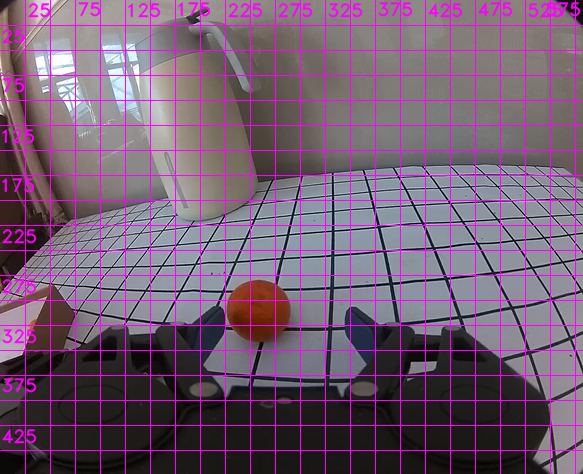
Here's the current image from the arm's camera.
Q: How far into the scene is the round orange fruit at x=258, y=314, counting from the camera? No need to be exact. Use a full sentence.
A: The image puts the round orange fruit at x=258, y=314 at a depth of 17 centimetres.
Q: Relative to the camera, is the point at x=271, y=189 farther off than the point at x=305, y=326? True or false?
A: true
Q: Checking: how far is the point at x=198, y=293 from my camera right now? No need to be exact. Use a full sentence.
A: The image puts the point at x=198, y=293 at a depth of 24 centimetres.
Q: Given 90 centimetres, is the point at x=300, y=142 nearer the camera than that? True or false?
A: true
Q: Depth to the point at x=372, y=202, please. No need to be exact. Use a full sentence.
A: The z-distance from the camera to the point at x=372, y=202 is 31 centimetres.
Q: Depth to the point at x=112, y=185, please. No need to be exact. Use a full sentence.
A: The camera is separated from the point at x=112, y=185 by 51 centimetres.
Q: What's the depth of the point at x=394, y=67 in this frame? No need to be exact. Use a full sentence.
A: The distance between the lens and the point at x=394, y=67 is 31 centimetres.
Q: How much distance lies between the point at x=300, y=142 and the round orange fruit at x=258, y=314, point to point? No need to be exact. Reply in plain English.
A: Straight-line distance, the point at x=300, y=142 to the round orange fruit at x=258, y=314: 32 centimetres.
